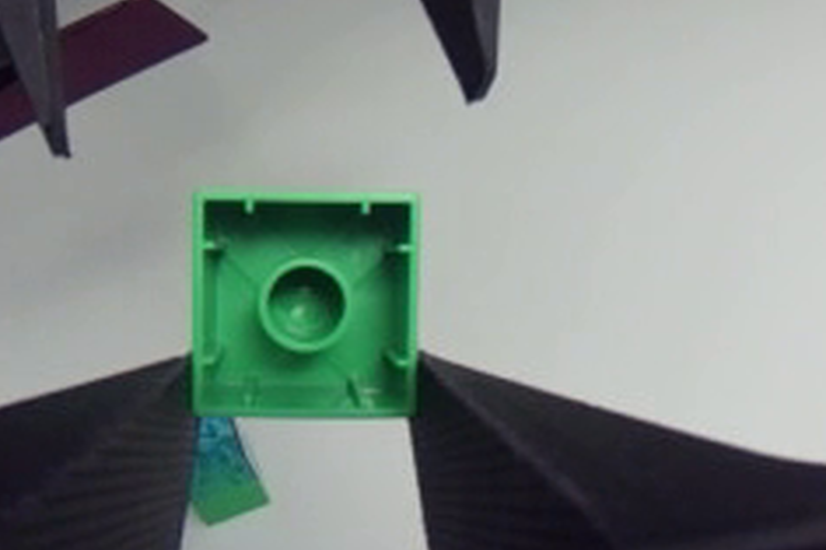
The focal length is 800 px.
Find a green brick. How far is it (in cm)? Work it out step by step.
Pixel: (302, 257)
Endpoints: (194, 303), (414, 303)
Size in pixels = 414 - 194 = 220 px
Real size: about 3.2 cm
Depth = focal length * real size / size in pixels = 800 * 3.2 / 220 = 11.6 cm
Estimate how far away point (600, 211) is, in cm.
44.1
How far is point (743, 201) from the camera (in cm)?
41.4
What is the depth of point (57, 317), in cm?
48.8
